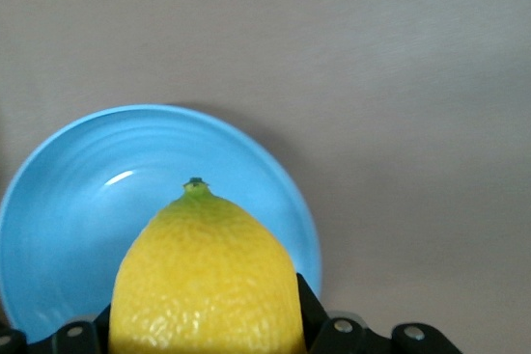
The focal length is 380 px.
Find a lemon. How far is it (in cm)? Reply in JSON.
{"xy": [209, 293], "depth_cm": 10.8}
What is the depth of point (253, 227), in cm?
13.0
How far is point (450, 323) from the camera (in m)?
0.25
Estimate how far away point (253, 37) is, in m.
0.23
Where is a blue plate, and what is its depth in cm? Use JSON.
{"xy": [69, 225], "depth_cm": 24.2}
